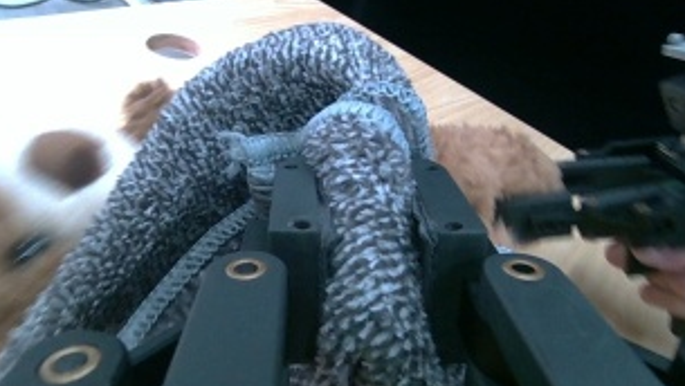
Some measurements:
Quick one: the point at <652, 230> or the point at <407, 108>, which is farther out from the camera? the point at <652, 230>
From this vantage point, how far off is the point at <322, 270>? A rough figure will do. approx. 85 millimeters
How far would I have to move to get from the point at <652, 230> to the point at <322, 270> in a straight line? A rough figure will do. approx. 198 millimeters
Who's farther from the camera here, the point at <432, 254> or the point at <201, 346>? the point at <432, 254>
How far does the point at <216, 331> lie from the point of view of this shot? A rough figure will do. approx. 62 millimeters
Does the point at <346, 315> sit beyond the 100 millimeters mark from the camera? no
What is the true 3D distance from the point at <407, 108> to the point at <346, 315>? A rough figure will do. approx. 57 millimeters
